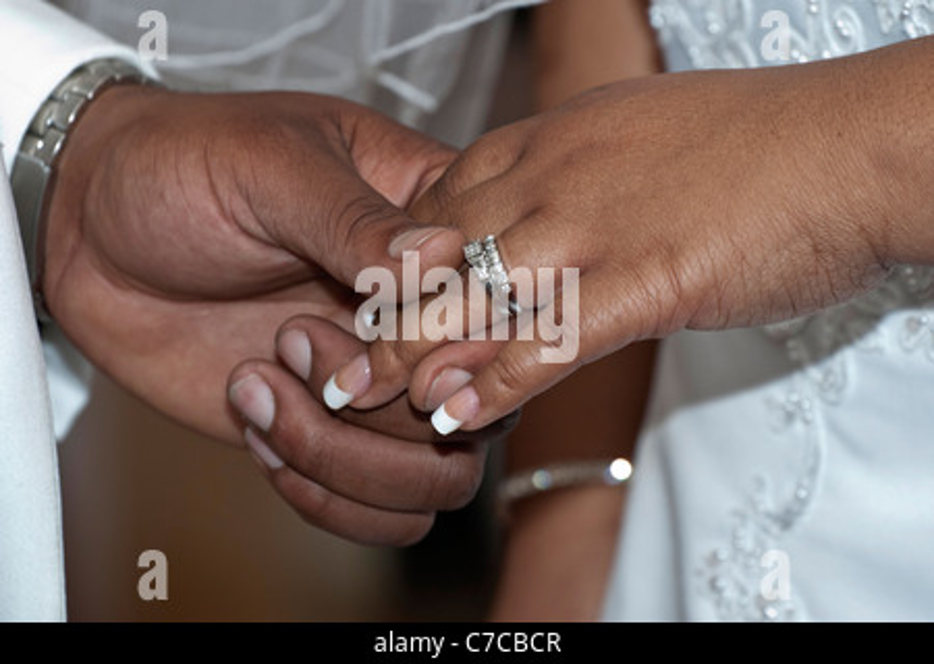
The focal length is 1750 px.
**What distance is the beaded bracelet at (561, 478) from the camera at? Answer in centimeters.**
~58.4 cm

